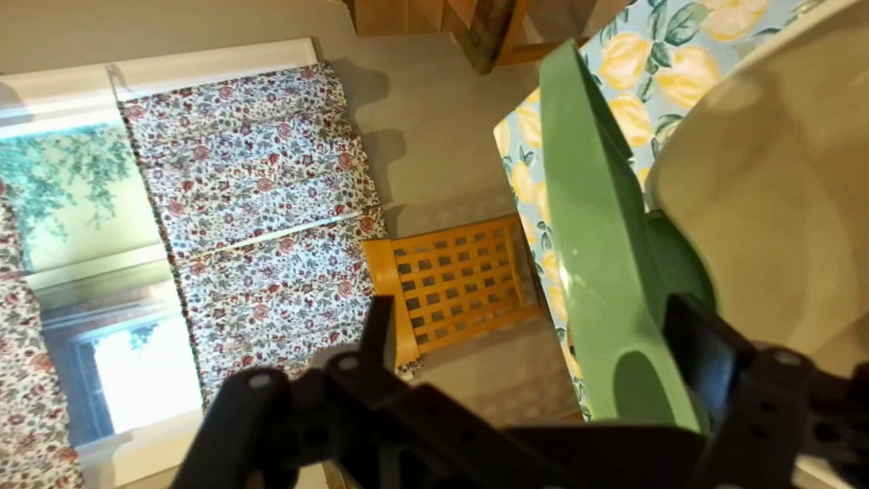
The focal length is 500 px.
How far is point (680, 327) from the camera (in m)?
0.15
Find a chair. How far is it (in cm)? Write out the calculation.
Pixel: (390, 271)
Opposite edges: (440, 231), (470, 337)
Size in the image = √((470 − 440)² + (337 − 231)²) = 110 px
Actual size ≈ 37.4 cm
Distance from the camera = focal length × actual size ÷ size in the image = 500 × 37.4 ÷ 110 = 170.0 cm
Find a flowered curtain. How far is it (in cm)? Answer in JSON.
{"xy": [264, 231], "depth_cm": 165.3}
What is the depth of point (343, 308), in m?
1.69
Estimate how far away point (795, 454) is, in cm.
8.0
